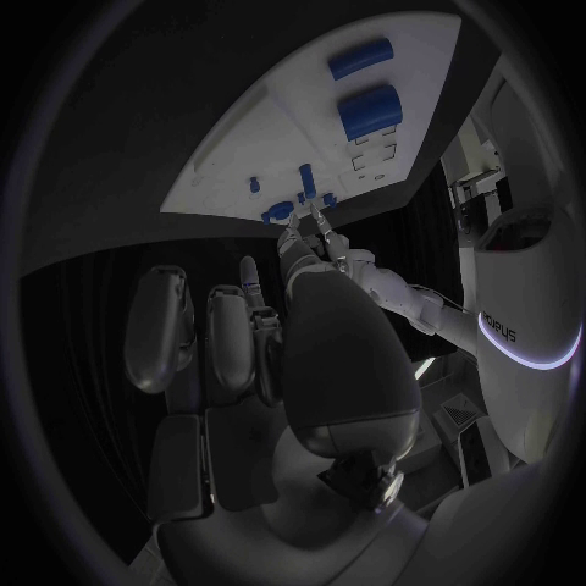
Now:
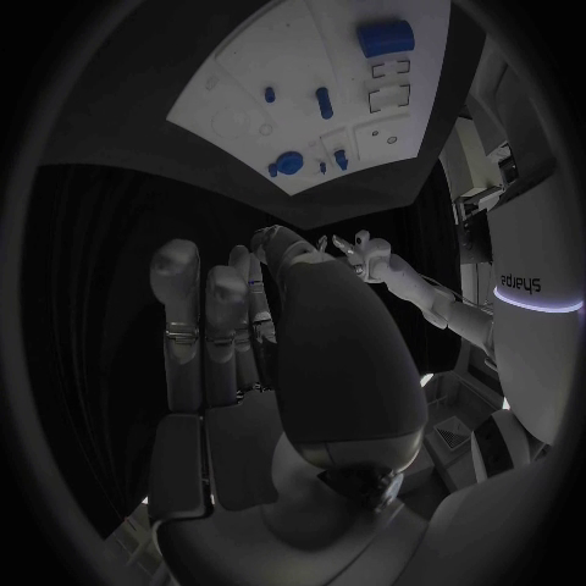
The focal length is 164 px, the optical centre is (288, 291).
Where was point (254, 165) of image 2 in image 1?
[248, 217]
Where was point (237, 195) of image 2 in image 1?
[235, 235]
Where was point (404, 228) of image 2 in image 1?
[401, 219]
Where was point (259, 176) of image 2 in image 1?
[253, 221]
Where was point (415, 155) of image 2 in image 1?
[404, 179]
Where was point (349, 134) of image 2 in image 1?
[336, 181]
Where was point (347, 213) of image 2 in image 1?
[342, 222]
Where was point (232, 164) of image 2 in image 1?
[227, 220]
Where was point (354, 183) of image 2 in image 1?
[345, 205]
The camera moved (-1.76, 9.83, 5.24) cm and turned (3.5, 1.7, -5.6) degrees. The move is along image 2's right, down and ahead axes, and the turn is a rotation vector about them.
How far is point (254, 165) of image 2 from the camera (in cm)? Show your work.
Match in image 1: (248, 217)
Lens distortion: too large to triangulate
Depth by eye ~ 32.1 cm
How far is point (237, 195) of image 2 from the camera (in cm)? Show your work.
Match in image 1: (235, 235)
Lens distortion: too large to triangulate
Depth by eye ~ 43.8 cm
